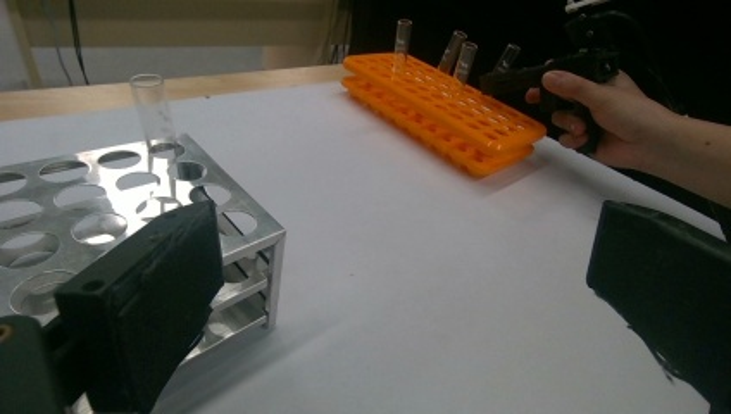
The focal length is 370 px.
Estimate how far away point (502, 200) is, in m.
0.379
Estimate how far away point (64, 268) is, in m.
0.133
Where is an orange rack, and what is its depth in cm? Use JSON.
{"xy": [462, 125], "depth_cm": 38.9}
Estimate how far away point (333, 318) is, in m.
0.227
